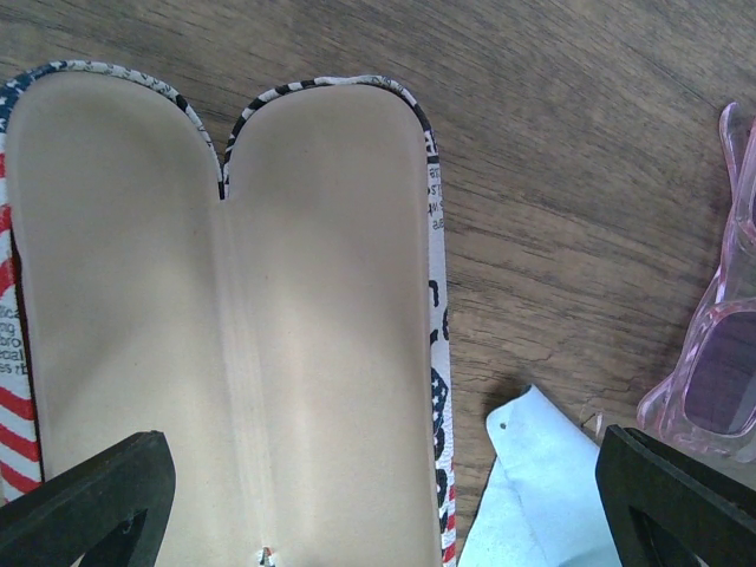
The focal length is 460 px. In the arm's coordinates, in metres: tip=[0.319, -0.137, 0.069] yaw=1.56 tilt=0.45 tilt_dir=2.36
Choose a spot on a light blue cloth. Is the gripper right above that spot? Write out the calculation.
Light blue cloth: at (541, 519)
Spot straight below the gripper: (340, 391)
Gap right in the picture ≈ 0.088 m
Gap up in the picture ≈ -0.072 m
Picture right, in the arm's axes = (cos(yaw), sin(yaw)) = (cos(1.56), sin(1.56)) = (0.011, 1.000)
Picture up, in the arm's axes = (-sin(yaw), cos(yaw)) = (-1.000, 0.011)
Move = gap right × picture right + gap up × picture up = 0.088 × (0.011, 1.000) + (-0.072) × (-1.000, 0.011) = (0.073, 0.087) m
Goal = tip + move = (0.319, -0.137) + (0.073, 0.087) = (0.392, -0.050) m
Length of the move = √(0.073² + 0.087²) = 0.114 m
Lined up (within 0.02 m)? 0.114 ≥ 0.02, so no
